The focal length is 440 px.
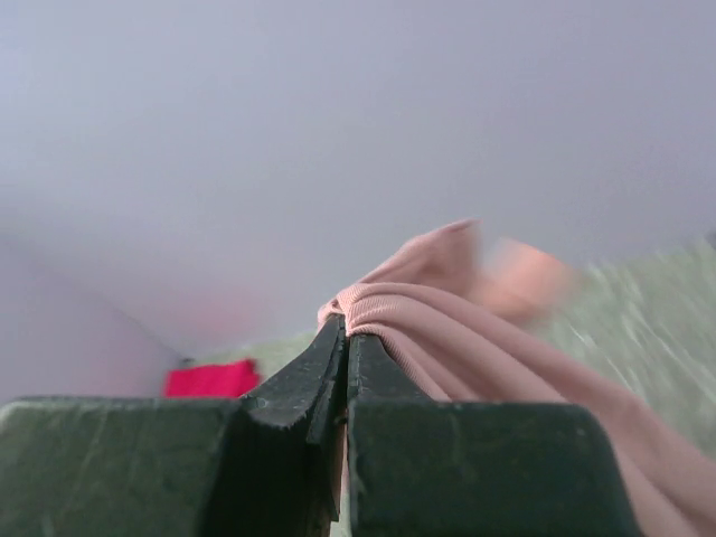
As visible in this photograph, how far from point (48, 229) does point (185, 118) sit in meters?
0.426

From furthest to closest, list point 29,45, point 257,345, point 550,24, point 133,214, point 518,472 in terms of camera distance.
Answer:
1. point 257,345
2. point 133,214
3. point 29,45
4. point 550,24
5. point 518,472

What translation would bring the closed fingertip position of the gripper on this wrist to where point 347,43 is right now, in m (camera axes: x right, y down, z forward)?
(-0.018, -0.285, 0.373)

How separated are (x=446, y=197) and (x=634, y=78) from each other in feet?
0.909

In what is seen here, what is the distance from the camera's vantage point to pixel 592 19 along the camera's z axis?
477mm

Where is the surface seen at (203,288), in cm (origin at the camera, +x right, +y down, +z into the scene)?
(-33.8, 4.4, 91.0)

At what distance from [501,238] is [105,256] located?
0.754 metres

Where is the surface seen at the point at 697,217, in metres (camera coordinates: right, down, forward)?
(0.497, -0.074, 0.654)

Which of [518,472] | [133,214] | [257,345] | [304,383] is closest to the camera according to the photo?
[518,472]

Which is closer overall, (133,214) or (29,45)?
(29,45)

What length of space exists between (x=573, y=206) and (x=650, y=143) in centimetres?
12.9

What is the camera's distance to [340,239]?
76.5 centimetres

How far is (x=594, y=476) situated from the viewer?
30mm

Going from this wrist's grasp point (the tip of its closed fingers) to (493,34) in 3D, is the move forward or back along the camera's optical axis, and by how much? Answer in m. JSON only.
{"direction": "forward", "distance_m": 0.349}

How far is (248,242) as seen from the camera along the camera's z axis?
794 mm

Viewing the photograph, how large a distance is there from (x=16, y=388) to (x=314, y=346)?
96.7 cm

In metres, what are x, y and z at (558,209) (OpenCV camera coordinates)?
(0.293, -0.087, 0.670)

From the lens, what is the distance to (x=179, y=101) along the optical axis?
1.972ft

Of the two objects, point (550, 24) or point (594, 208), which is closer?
point (550, 24)

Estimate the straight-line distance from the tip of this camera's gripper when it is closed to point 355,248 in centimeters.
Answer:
63.1

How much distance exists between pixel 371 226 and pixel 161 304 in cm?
54.0

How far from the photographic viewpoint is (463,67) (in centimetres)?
53.0

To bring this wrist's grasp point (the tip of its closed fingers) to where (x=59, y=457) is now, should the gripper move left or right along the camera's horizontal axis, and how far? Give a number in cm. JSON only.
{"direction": "left", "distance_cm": 1.7}

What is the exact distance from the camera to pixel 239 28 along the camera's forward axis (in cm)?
52.2

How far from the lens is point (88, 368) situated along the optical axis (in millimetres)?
934

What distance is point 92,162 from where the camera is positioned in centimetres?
69.6

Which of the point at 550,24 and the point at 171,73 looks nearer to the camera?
the point at 550,24
